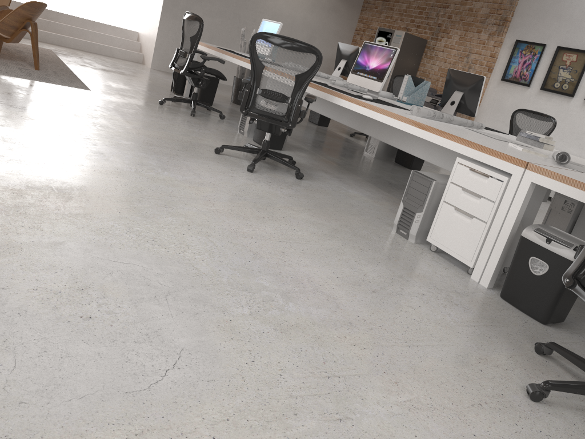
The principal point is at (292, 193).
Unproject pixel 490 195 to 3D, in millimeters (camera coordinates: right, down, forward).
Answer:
(1178, 8, 3012)

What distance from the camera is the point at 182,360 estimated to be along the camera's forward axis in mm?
1610

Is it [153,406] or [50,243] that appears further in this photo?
[50,243]

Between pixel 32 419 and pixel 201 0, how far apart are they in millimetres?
8940

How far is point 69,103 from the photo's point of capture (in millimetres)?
4672

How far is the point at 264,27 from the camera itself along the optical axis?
6.31m

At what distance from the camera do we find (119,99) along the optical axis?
5487 mm

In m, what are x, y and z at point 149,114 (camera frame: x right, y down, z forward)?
(-1.46, -0.82, 5.20)

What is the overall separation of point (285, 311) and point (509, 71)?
7301 millimetres

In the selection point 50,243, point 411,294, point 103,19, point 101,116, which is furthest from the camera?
point 103,19

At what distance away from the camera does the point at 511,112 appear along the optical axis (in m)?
7.99

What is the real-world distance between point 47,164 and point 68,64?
4517mm

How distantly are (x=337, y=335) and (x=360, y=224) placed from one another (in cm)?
157

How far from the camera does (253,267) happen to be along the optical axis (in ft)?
7.89

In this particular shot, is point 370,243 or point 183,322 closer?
point 183,322

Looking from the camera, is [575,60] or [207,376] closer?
[207,376]

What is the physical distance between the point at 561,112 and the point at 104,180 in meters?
6.73

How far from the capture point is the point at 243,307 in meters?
2.03

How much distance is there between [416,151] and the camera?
4659 mm

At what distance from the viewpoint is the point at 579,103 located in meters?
7.15

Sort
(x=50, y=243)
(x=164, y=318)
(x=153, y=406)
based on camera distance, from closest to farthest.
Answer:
(x=153, y=406) → (x=164, y=318) → (x=50, y=243)

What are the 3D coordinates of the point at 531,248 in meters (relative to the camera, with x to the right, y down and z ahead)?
(1.30, 0.30, 2.75)

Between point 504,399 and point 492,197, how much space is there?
1388 mm
